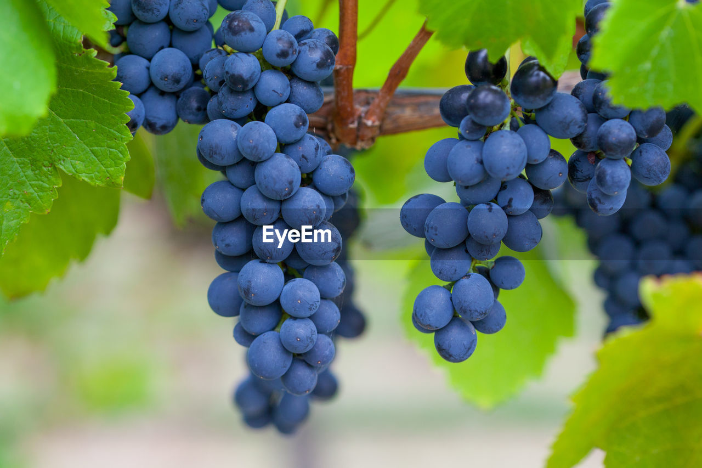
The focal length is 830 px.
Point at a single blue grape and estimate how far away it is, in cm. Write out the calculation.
Location: (562, 117)
Endpoints: (536, 119), (587, 114)
Apparent size = sqrt((587 - 536)^2 + (119 - 114)^2) = 51 px
Real size: about 1.6 cm
Depth = focal length * real size / apparent size = 830 * 1.6 / 51 = 26.0 cm
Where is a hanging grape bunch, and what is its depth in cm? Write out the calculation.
Location: (486, 196)
Endpoints: (444, 358), (524, 61)
Apparent size = sqrt((524 - 444)^2 + (358 - 61)^2) = 308 px
Real size: about 10.1 cm
Depth = focal length * real size / apparent size = 830 * 10.1 / 308 = 27.2 cm
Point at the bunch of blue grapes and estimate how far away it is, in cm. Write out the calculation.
Location: (281, 204)
Endpoints: (267, 4), (288, 432)
Apparent size = sqrt((288 - 267)^2 + (432 - 4)^2) = 429 px
Real size: about 14.6 cm
Depth = focal length * real size / apparent size = 830 * 14.6 / 429 = 28.2 cm
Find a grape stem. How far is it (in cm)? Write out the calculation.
Location: (391, 85)
Endpoints: (361, 140), (426, 24)
Apparent size = sqrt((426 - 361)^2 + (140 - 24)^2) = 133 px
Real size: about 5.3 cm
Depth = focal length * real size / apparent size = 830 * 5.3 / 133 = 33.1 cm
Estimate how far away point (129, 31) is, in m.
0.303
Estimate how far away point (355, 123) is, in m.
0.340
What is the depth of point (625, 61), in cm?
25.0
